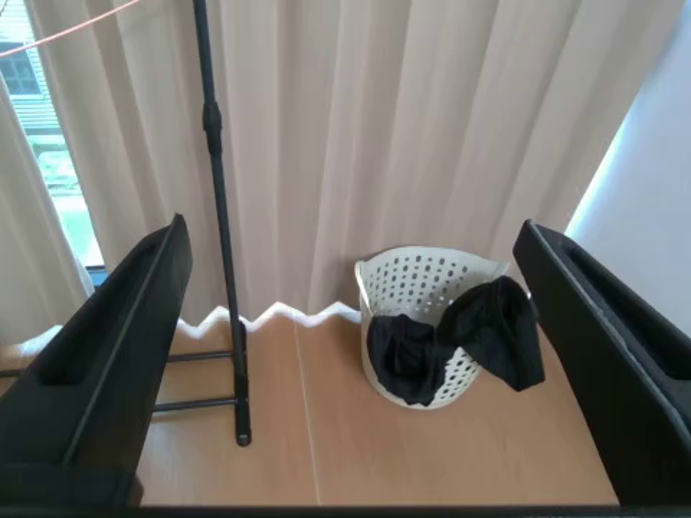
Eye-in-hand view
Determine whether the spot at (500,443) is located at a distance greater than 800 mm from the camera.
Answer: Yes.
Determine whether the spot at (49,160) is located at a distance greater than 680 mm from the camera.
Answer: Yes.
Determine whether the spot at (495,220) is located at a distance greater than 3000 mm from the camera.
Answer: No.
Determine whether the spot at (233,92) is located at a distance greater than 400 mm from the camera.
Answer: Yes.
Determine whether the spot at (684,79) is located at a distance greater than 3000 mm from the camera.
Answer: No.
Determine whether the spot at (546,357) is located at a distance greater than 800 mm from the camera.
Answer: Yes.
